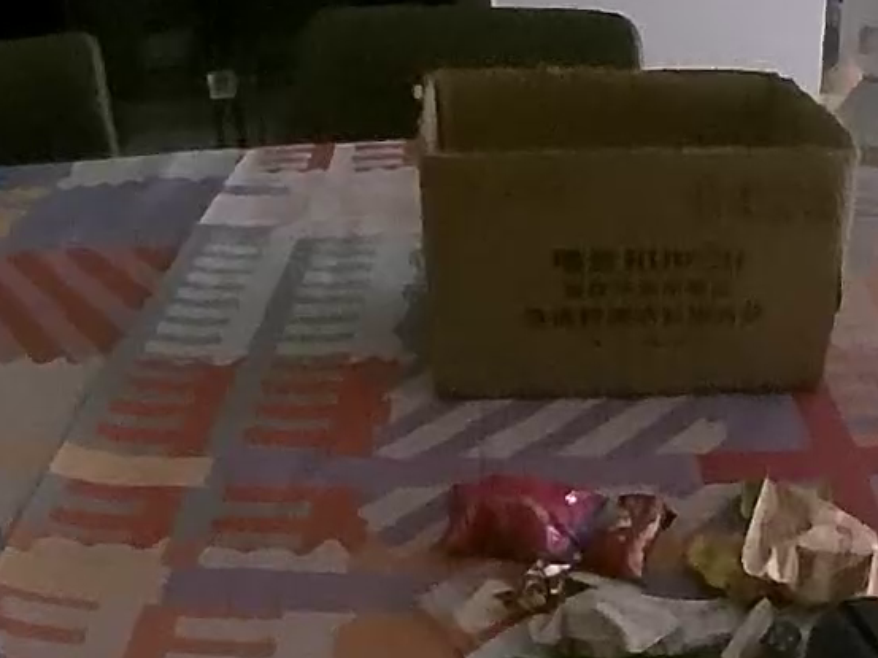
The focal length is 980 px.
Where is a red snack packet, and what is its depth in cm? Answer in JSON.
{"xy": [523, 520], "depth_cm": 43.2}
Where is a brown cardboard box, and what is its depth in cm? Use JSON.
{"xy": [619, 232], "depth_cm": 49.7}
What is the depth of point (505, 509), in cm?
43.8
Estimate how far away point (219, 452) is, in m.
0.535
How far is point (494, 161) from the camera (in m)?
0.483
